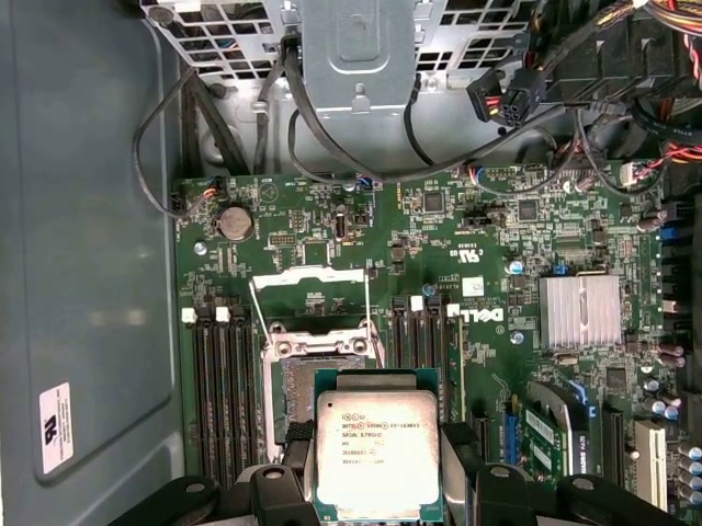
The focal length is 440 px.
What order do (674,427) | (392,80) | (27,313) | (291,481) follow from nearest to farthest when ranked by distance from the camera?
(291,481) → (27,313) → (392,80) → (674,427)

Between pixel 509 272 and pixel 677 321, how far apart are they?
106 millimetres

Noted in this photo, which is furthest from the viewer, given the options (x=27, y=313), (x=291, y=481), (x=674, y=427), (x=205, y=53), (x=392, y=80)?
(x=674, y=427)

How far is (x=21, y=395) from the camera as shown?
5.80 inches

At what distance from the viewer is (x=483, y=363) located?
26.9 cm

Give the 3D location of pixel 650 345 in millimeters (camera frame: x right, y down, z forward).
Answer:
(186, 48, 266)

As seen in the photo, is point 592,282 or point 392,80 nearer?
point 392,80

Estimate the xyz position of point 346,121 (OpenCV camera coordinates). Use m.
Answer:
(-0.003, -0.096, 0.281)

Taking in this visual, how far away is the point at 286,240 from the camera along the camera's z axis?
27.0 centimetres

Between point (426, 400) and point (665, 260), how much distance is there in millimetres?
209

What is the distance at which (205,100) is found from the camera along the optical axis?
274 mm

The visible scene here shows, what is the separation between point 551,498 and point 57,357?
0.576 feet

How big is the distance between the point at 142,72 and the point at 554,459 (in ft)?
0.977

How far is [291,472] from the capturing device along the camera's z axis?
0.354 feet

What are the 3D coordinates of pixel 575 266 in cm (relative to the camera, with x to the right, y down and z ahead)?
(13.9, -0.1, 26.7)

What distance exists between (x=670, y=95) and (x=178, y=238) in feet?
0.925

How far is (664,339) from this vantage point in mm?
266

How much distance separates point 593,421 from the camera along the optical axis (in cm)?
26.4

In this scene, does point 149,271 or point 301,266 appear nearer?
point 149,271

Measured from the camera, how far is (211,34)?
8.73 inches

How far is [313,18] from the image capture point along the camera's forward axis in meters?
0.186

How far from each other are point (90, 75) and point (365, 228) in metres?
0.161
